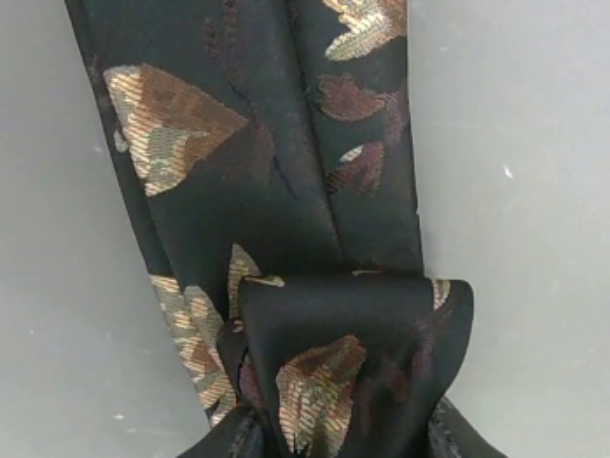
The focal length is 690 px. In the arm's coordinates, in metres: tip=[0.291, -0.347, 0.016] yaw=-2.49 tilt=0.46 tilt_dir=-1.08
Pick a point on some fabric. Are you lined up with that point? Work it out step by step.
Fabric: pixel (238, 16)
Spot straight below the gripper: (347, 401)
Error right in the image ≈ -0.018 m
Error up in the image ≈ 0.078 m
Image right, in the arm's axes = (cos(yaw), sin(yaw)) = (cos(-2.49), sin(-2.49)) = (-0.795, -0.606)
Image up, in the arm's axes = (-sin(yaw), cos(yaw)) = (0.606, -0.795)
Move = error right × image right + error up × image up = -0.018 × (-0.795, -0.606) + 0.078 × (0.606, -0.795) = (0.062, -0.051) m
Goal = tip + move = (0.291, -0.347) + (0.062, -0.051) = (0.353, -0.398) m
Distance to move = √(0.062² + (-0.051)²) = 0.080 m
Lined up (within 0.02 m)? 0.080 ≥ 0.02, so no
